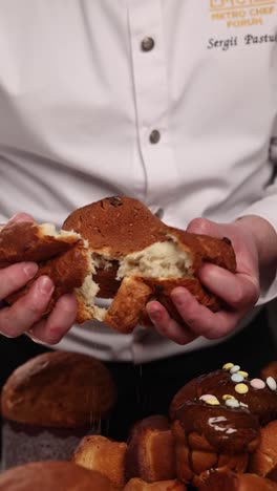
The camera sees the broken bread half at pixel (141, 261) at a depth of 1.37 m.
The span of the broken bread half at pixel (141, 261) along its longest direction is 0.18 m.
